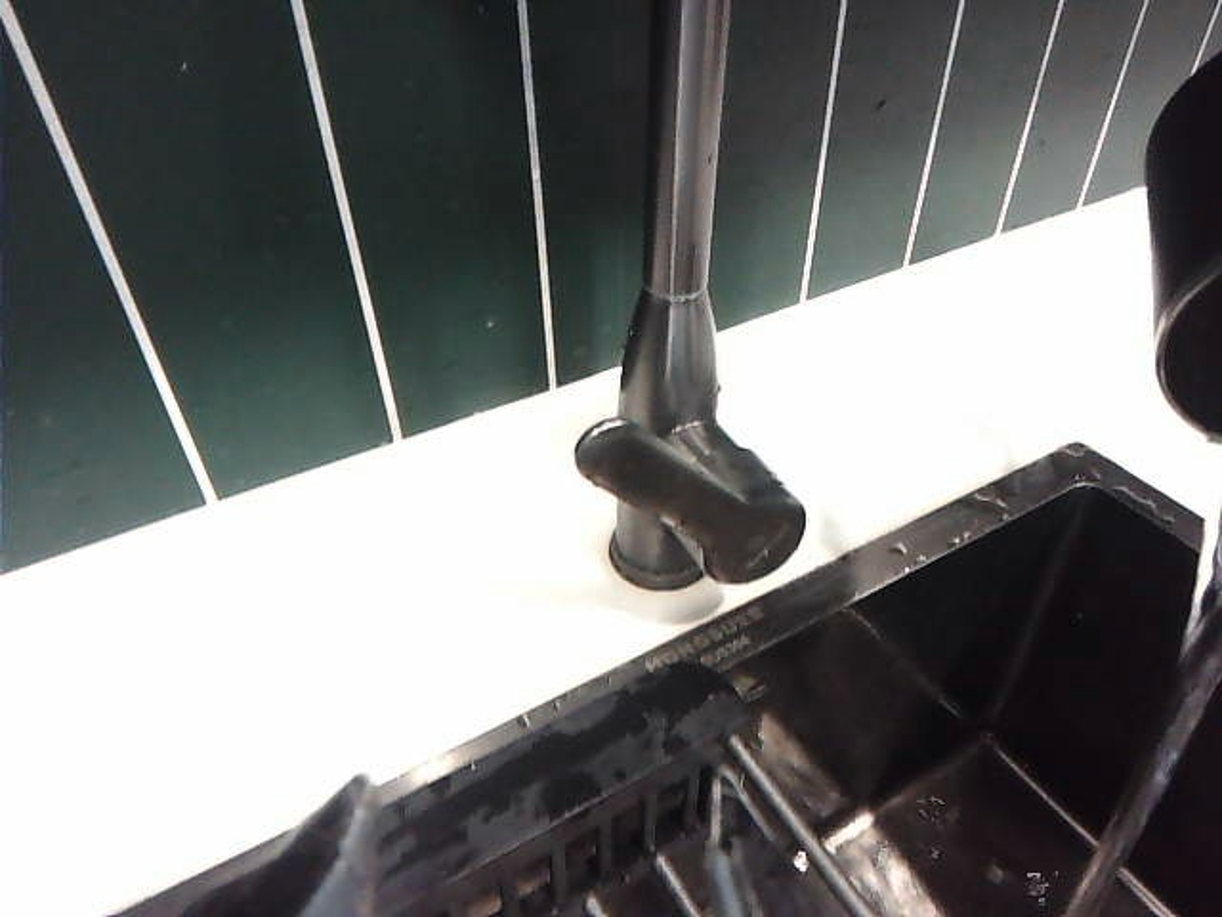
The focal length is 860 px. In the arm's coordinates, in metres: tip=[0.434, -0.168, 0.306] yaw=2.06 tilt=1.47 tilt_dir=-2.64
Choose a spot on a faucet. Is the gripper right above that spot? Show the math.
Faucet: pixel (676, 285)
Going straight down, the gripper lands: below the image
Error right in the image ≈ 0.021 m
Error up in the image ≈ 0.233 m
Image right, in the arm's axes = (cos(yaw), sin(yaw)) = (cos(2.06), sin(2.06)) = (-0.470, 0.883)
Image up, in the arm's axes = (-sin(yaw), cos(yaw)) = (-0.883, -0.470)
Move = error right × image right + error up × image up = 0.021 × (-0.470, 0.883) + 0.233 × (-0.883, -0.470) = (-0.216, -0.091) m
New position = tip + move = (0.434, -0.168) + (-0.216, -0.091) = (0.218, -0.259) m
Length of the move = √((-0.216)² + (-0.091)²) = 0.234 m
Lined up (within 0.02 m)? 0.234 ≥ 0.02, so no
